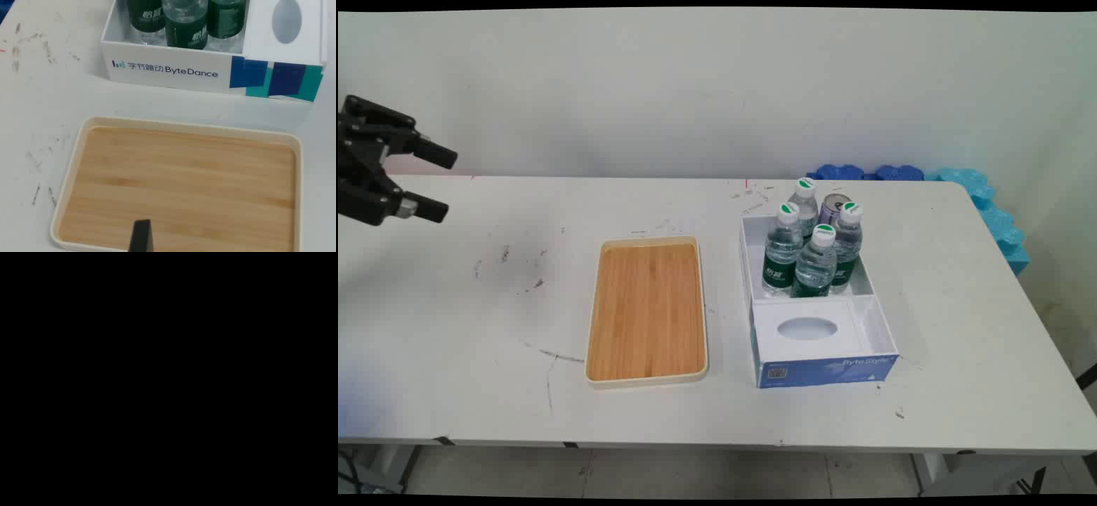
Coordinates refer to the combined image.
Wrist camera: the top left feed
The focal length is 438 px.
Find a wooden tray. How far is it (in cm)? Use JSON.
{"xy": [180, 197], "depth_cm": 56.2}
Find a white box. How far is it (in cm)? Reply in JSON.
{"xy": [212, 69], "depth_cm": 60.4}
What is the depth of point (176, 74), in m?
0.626
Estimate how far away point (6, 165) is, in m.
0.600
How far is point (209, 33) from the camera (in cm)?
64.9
